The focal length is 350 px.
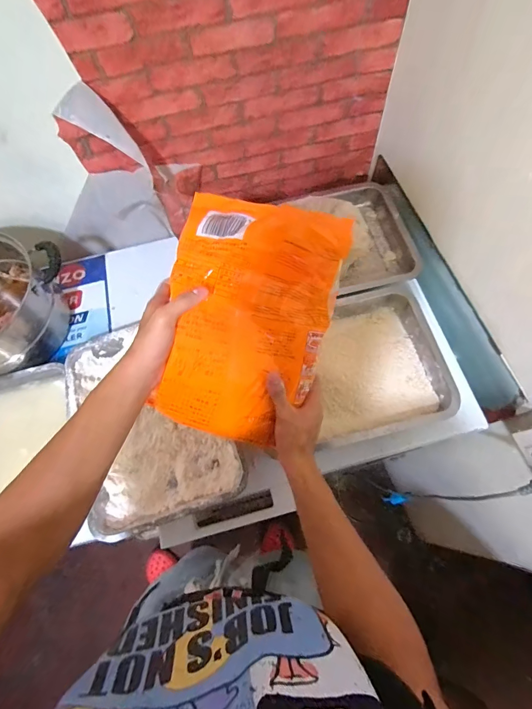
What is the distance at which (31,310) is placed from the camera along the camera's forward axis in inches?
24.08

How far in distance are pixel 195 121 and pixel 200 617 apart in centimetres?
75.8

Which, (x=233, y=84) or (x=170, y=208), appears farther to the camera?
(x=170, y=208)

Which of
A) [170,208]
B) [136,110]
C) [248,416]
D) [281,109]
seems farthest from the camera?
[170,208]

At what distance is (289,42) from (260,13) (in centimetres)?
6.3

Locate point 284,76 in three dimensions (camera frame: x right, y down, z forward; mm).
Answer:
(33, -489, 614)

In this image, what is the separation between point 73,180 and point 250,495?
0.74 m

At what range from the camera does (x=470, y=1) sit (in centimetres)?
44.0

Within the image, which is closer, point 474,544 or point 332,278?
point 332,278

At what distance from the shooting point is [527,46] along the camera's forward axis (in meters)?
0.39

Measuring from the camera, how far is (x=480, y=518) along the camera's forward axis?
0.80m

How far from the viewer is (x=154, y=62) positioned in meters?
0.54

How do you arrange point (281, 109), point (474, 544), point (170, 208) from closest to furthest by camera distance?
point (281, 109), point (170, 208), point (474, 544)

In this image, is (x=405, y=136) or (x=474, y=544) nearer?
(x=405, y=136)

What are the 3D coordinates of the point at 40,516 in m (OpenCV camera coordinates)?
(-0.213, 0.154, 0.330)

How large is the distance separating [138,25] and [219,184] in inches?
11.69

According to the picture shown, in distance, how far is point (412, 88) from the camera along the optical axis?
0.61 metres

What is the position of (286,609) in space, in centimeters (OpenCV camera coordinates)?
(2.0, 24.5, 33.5)

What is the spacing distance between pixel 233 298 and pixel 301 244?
0.357 feet

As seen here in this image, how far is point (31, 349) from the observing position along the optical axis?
64.4 centimetres

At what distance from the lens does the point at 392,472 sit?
1178 millimetres

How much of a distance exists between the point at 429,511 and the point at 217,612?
895 millimetres

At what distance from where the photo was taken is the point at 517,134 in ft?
1.43
